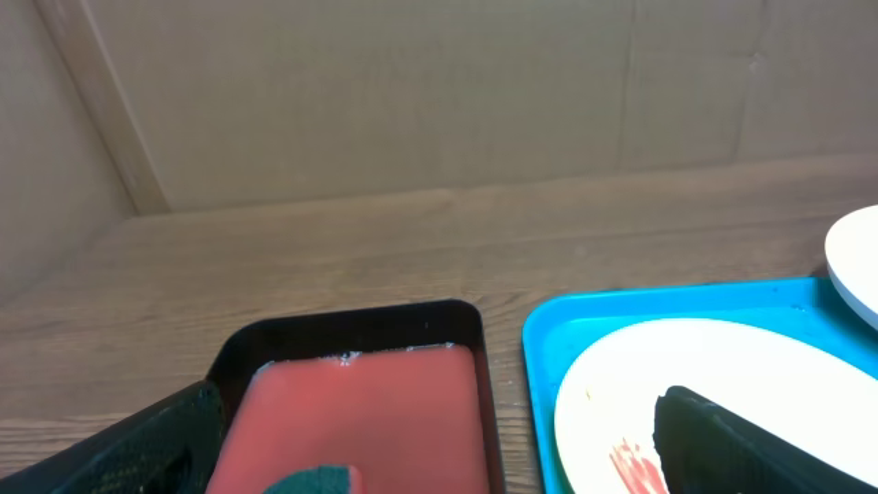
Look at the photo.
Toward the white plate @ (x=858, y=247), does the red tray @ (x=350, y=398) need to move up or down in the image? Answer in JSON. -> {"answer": "up"}
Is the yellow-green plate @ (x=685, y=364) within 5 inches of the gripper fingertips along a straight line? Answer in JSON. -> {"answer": false}
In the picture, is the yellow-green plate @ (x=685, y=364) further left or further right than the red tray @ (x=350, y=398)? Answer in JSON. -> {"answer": "right"}
